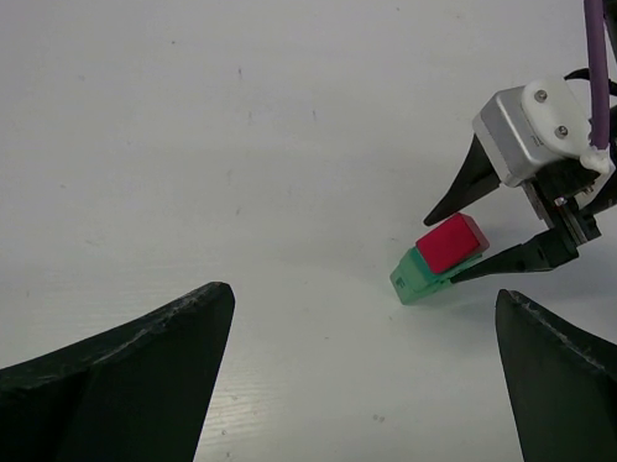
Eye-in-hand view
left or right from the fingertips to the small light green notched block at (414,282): Right.
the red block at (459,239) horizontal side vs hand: Right.
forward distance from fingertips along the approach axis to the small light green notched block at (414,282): 14.6 cm.
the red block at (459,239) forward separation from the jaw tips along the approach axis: 14.8 cm.
